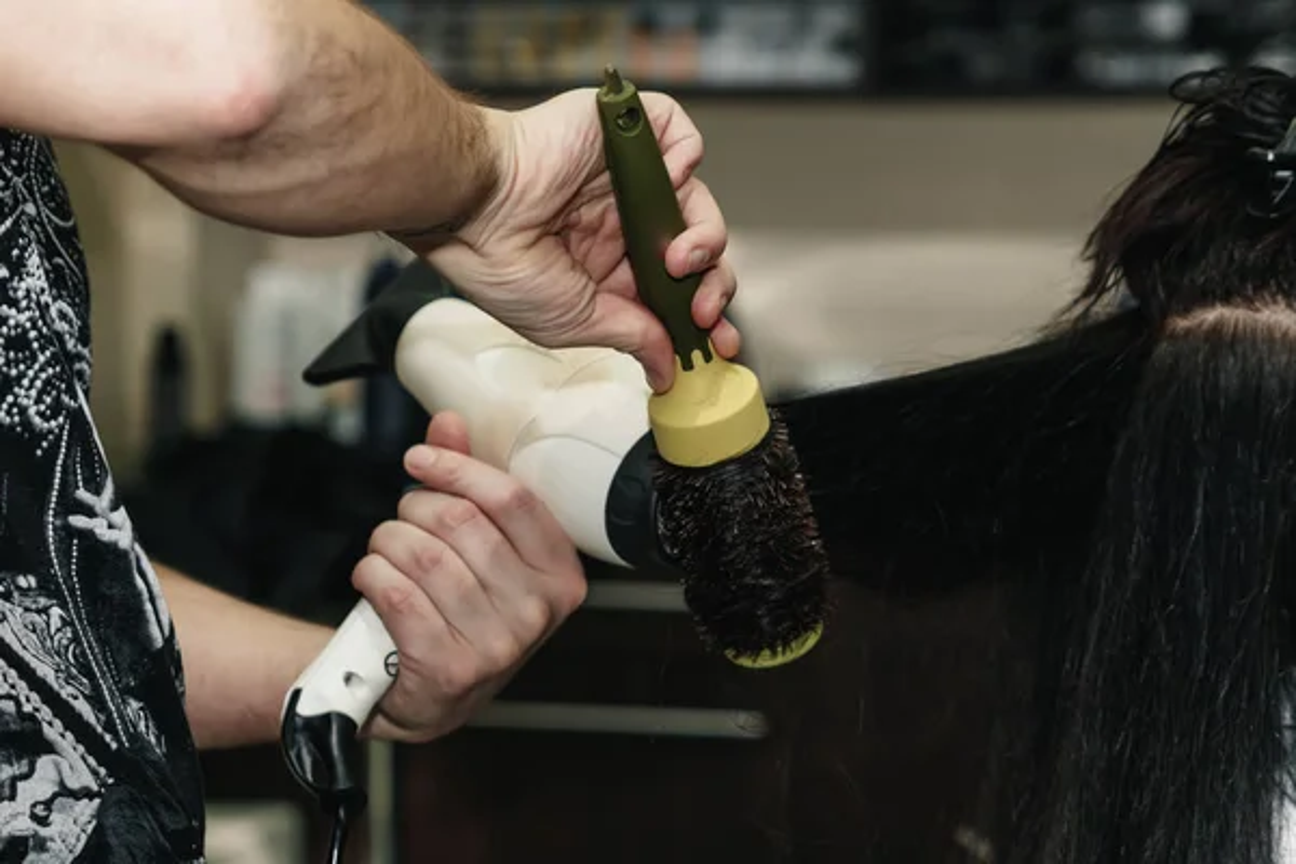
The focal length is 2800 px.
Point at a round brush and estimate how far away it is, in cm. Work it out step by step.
Location: (713, 439)
Endpoints: (610, 68), (778, 664)
Apparent size = sqrt((778 - 610)^2 + (664 - 68)^2) = 619 px
Actual size ≈ 24.1 cm
Depth = focal length * actual size / apparent size = 2800 * 24.1 / 619 = 109.0 cm
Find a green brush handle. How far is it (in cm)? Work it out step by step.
Location: (649, 214)
Endpoints: (608, 68), (690, 368)
Apparent size = sqrt((690 - 608)^2 + (368 - 68)^2) = 311 px
Actual size ≈ 11.5 cm
Depth = focal length * actual size / apparent size = 2800 * 11.5 / 311 = 103.5 cm
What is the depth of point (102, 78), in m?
0.890
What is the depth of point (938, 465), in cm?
121.4
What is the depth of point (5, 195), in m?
1.031
